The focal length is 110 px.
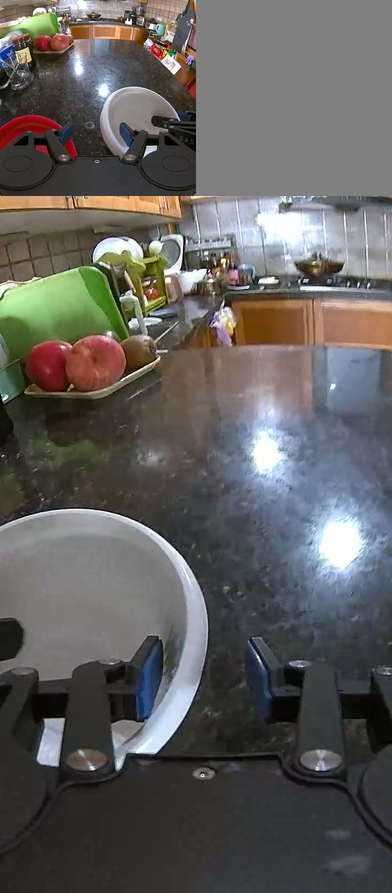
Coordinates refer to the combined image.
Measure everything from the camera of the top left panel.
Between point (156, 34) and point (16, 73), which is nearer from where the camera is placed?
point (16, 73)

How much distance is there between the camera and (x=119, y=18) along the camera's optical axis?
2419 millimetres

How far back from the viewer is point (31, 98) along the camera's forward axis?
25.0cm

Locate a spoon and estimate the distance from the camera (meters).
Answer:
[19,75], 0.261 meters

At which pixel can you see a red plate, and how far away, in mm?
(20, 125), 176 mm

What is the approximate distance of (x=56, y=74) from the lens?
324mm

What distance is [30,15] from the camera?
1.199 metres

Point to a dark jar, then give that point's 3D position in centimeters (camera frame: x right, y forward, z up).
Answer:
[23, 49], at (-23.4, 27.5, 15.2)

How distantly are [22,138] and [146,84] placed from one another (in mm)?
316

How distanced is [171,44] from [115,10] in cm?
185.0

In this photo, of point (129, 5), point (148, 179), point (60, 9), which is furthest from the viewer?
point (129, 5)

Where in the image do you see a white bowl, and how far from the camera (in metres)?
(135,105), 0.166 metres

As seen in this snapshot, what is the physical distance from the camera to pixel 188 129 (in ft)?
0.314

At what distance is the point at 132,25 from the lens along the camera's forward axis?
212.8 centimetres

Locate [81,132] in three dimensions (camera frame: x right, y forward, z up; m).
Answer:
(-0.029, 0.197, -0.062)

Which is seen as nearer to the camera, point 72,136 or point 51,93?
point 72,136

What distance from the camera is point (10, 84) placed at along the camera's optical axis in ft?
0.932

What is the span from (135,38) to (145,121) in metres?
2.834

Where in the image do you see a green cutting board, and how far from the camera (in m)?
(33, 28), 0.449 m

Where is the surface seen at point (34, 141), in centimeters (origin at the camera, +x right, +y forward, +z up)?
(-5.3, 7.7, -3.6)

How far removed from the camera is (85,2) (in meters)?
2.034

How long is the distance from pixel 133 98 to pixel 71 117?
126 mm
